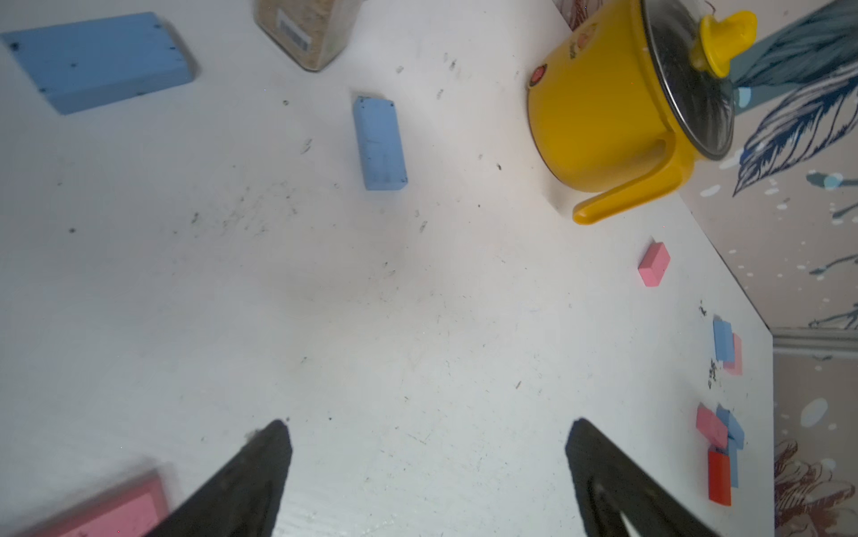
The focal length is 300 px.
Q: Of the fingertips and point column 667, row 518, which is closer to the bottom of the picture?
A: point column 667, row 518
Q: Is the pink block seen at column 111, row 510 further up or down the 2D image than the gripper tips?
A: down
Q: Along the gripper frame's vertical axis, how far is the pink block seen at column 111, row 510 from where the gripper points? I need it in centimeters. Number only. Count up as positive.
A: -5.7
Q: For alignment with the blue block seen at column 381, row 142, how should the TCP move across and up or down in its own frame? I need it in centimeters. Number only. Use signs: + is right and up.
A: -3.3, 6.2
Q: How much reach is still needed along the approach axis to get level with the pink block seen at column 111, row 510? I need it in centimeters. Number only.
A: 0.7
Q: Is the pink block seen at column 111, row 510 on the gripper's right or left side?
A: left
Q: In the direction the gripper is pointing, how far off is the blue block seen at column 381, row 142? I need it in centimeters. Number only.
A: 16.7
